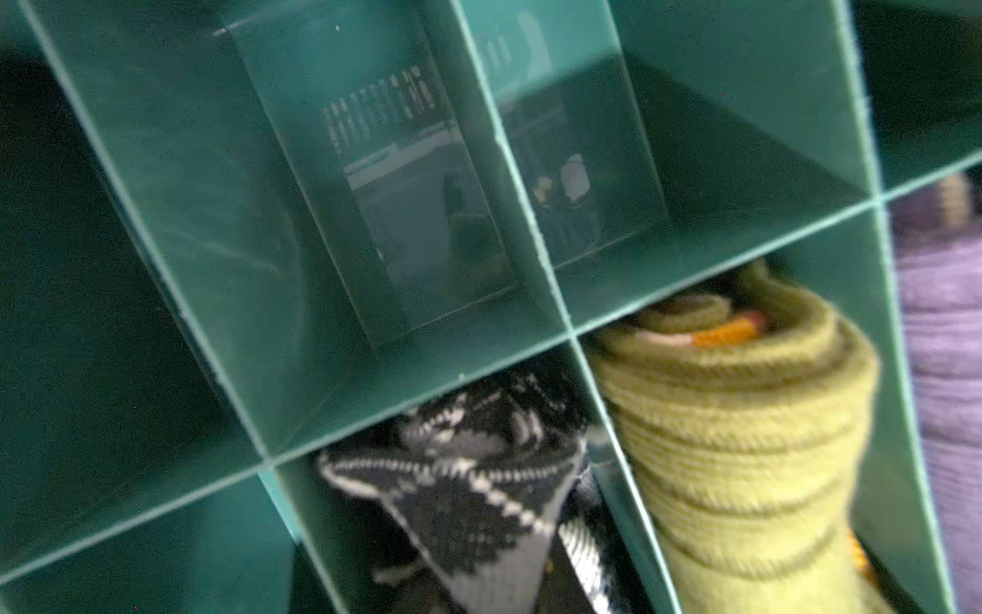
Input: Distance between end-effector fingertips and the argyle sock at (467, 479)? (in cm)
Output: around 4.1 cm
